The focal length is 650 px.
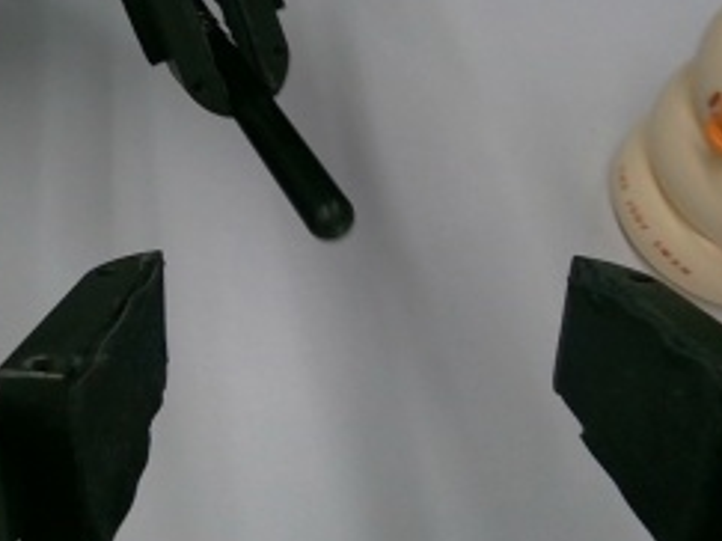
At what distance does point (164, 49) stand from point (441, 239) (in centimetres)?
15.9

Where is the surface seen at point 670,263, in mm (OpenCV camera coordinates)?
(121, -3, 268)

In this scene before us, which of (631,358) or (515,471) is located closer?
(631,358)

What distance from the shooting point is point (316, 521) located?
22.5 centimetres

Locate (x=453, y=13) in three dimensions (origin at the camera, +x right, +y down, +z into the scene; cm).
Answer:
(4.9, -13.9, 34.8)

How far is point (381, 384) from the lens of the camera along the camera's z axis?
25.0cm

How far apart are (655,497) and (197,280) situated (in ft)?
0.675

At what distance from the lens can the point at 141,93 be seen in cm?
30.0

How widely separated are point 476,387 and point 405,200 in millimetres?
87

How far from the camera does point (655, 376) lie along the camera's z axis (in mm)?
82

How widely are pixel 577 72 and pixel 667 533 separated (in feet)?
0.977

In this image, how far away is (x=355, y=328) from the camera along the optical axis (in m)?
0.259

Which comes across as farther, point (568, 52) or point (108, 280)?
point (568, 52)

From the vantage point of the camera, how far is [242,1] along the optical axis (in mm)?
155

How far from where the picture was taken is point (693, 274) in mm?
263

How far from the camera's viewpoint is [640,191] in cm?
27.1

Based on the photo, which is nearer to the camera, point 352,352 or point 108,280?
point 108,280

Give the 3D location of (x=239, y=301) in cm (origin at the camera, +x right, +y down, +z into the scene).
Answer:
(-5.0, 1.3, 25.8)

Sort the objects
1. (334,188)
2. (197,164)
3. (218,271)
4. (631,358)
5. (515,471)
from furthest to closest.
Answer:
(197,164) → (218,271) → (515,471) → (334,188) → (631,358)

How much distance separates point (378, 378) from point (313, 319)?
1.36 inches

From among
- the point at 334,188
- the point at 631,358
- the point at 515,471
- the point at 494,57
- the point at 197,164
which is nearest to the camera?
the point at 631,358

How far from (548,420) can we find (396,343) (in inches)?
2.47

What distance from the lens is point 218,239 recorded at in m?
0.270
